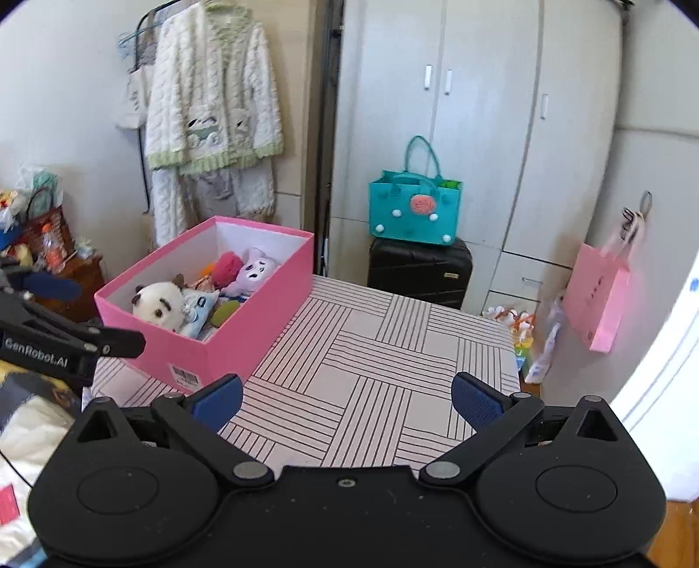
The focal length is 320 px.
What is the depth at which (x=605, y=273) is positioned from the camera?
763mm

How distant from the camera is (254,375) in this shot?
15.82 inches

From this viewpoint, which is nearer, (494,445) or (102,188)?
(494,445)

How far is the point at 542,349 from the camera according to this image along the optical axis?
3.853 feet

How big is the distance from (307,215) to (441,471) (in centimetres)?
151.6

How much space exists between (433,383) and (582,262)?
2.889 ft

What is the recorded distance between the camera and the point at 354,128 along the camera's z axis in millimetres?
1067

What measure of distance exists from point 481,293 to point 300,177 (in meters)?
0.924

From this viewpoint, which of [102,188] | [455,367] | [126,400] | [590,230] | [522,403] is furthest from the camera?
[102,188]

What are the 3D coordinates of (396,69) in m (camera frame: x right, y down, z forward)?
(0.176, -0.818, 0.907)

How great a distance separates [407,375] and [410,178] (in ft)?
2.556

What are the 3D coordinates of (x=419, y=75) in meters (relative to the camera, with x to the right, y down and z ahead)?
(0.252, -0.790, 0.900)

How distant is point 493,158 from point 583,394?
0.870m

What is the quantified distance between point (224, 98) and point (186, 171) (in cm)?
29.5

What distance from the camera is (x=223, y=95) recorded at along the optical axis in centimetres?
91.3

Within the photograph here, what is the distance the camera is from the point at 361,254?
1346 mm

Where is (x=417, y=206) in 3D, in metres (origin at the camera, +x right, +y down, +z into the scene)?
(0.225, -0.309, 0.977)

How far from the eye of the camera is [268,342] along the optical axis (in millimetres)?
436

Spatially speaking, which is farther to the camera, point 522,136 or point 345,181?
point 345,181

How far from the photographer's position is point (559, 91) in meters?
0.773

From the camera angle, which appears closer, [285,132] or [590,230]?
[590,230]

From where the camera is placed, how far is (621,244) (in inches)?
28.26

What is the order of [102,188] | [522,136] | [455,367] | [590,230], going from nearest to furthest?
[455,367], [522,136], [590,230], [102,188]
